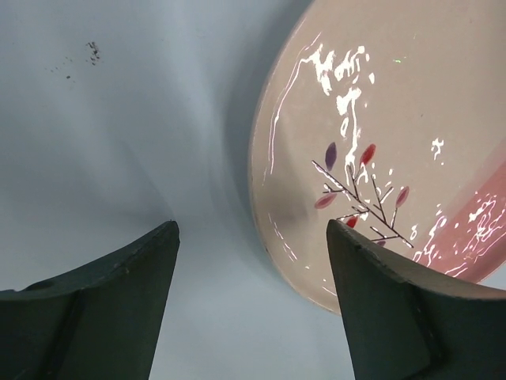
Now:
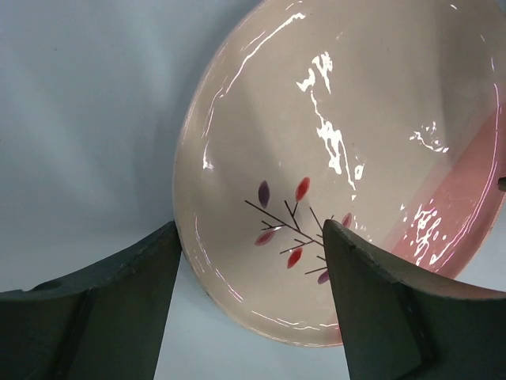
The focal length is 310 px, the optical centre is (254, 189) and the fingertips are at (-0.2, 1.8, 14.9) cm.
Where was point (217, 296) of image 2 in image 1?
[273, 253]
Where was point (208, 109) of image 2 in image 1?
[295, 61]
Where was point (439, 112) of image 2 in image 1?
out of view
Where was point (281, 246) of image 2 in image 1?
[339, 212]
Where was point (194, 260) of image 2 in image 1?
[259, 214]
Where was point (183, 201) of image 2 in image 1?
[256, 153]
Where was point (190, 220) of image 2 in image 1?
[260, 172]
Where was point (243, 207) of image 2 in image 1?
[309, 166]
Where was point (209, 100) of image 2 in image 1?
[298, 50]
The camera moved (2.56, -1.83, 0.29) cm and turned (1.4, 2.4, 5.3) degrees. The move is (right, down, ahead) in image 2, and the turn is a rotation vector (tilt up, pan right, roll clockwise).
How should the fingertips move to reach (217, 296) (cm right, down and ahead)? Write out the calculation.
Match in image 1: (273, 253)
Lens distortion: small
With the camera's turn undone = (273, 253) rotated by (-1.4, -2.4, -5.3) degrees = (266, 259)
Parallax in x = 266 - 217 = 49 px
Pixels from centre = 266 - 254 = 12 px
Depth = (focal length * move right - pixels from centre * move ahead) / parallax = (310 * 2.56 - 12 * 0.29) / 49 = (793.6 - 3.48) / 49 = 790.12 / 49 = 16.1 cm
Right of the camera = (x - centre x) * depth / focal length = (217 - 254) * 16.1 / 310 = -1.9 cm
Down from the camera = (y - centre y) * depth / focal length = (296 - 189) * 16.1 / 310 = 5.6 cm
Offset = (right, down, depth) - fingertips = (-1.9, 5.6, 16.1) - (-0.2, 1.8, 14.9) = (-1.7, 3.8, 1.2) cm
Is that point where the fingertips would close? no
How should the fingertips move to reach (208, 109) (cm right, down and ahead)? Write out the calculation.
Match in image 1: (295, 61)
Lens distortion: small
With the camera's turn undone = (295, 61) rotated by (-1.4, -2.4, -5.3) degrees = (270, 68)
Parallax in x = 270 - 208 = 62 px
Pixels from centre = 270 - 254 = 16 px
Depth = (focal length * move right - pixels from centre * move ahead) / parallax = (310 * 2.56 - 16 * 0.29) / 62 = (793.6 - 4.64) / 62 = 788.96 / 62 = 12.7 cm
Right of the camera = (x - centre x) * depth / focal length = (208 - 254) * 12.7 / 310 = -1.9 cm
Down from the camera = (y - centre y) * depth / focal length = (109 - 189) * 12.7 / 310 = -3.3 cm
Offset = (right, down, depth) - fingertips = (-1.9, -3.3, 12.7) - (-0.2, 1.8, 14.9) = (-1.7, -5.1, -2.2) cm
Is that point where the fingertips would close? no
